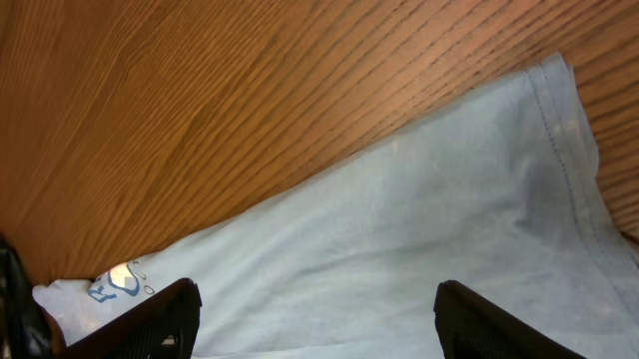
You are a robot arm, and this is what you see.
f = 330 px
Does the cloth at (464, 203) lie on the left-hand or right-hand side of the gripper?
right
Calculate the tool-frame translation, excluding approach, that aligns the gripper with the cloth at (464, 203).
3.7 inches right; 1.1 inches down
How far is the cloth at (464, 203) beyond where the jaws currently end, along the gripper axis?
4.3 inches
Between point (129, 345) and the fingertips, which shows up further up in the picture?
the fingertips
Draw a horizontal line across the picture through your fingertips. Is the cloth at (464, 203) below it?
no
